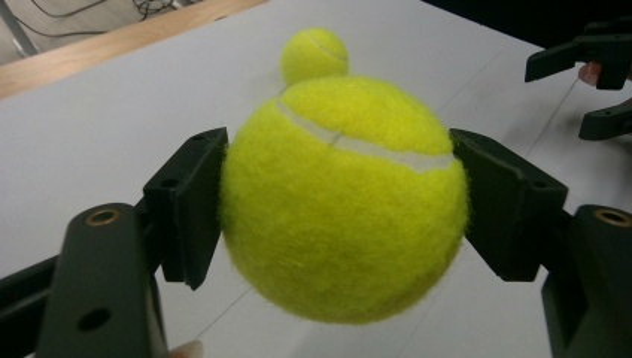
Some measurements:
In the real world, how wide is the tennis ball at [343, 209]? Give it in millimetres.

~54mm

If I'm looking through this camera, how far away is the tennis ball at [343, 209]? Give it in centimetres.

~5.7cm

